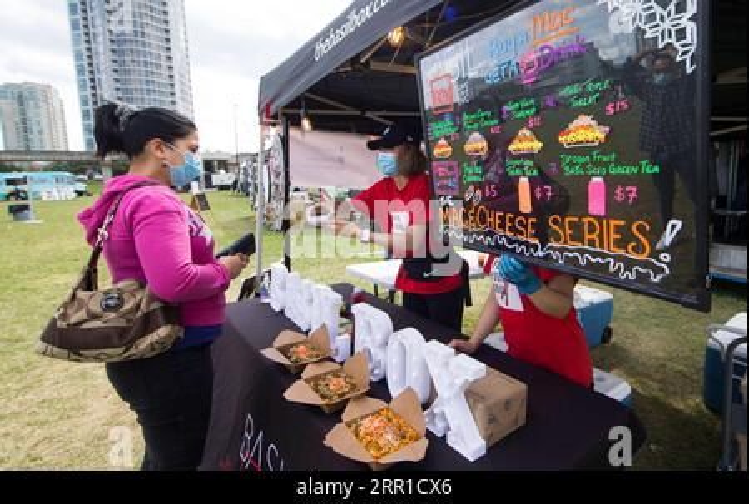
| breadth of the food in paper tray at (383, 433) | 11 cm |
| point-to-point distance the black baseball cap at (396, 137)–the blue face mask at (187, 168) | 87 cm |
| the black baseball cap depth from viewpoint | 201 cm |
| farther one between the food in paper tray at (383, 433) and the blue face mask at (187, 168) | the blue face mask |
